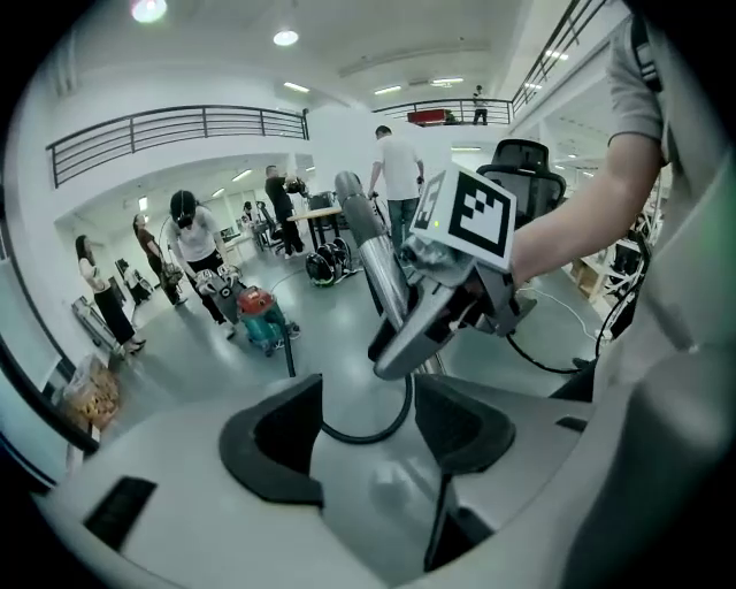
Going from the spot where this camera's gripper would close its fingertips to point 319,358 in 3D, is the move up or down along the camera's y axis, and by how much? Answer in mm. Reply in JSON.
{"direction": "down", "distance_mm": 426}

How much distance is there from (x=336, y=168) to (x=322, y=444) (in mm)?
5637

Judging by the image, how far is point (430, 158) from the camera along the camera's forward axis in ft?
11.358

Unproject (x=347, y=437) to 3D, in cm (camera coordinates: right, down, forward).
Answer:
(-9.9, 72.5, 70.3)

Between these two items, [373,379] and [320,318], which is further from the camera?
[320,318]

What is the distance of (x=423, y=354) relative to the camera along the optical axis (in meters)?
0.134

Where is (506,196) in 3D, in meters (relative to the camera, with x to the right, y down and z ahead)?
(0.107, -0.073, 0.102)

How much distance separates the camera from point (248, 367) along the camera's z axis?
1.113 meters

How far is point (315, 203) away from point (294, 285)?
11.646 ft

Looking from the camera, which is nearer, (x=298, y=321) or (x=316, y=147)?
(x=298, y=321)

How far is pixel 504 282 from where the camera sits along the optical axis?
11.9 cm

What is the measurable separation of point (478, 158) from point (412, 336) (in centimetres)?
702.7

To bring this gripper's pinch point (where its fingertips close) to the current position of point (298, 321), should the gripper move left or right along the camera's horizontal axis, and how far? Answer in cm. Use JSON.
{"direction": "left", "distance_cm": 64.9}

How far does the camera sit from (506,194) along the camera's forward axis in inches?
4.03

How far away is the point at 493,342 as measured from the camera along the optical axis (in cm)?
105.4

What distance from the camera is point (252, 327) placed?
3.741ft

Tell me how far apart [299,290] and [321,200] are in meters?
3.607

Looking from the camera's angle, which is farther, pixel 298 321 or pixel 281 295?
pixel 281 295

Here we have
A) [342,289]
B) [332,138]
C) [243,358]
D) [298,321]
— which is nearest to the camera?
[243,358]

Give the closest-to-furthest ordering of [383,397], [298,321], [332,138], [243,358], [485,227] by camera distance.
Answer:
1. [485,227]
2. [383,397]
3. [243,358]
4. [298,321]
5. [332,138]

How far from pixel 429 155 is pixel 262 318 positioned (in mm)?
4749

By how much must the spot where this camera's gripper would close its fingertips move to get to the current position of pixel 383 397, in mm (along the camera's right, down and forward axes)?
(80, 545, 772)

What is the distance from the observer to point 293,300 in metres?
1.834

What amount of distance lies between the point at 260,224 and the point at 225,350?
3.753m

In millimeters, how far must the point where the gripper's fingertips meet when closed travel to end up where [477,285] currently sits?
95

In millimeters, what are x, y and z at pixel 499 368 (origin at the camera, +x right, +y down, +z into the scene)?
(826, 488, 880)

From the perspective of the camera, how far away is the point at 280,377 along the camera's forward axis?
1033mm
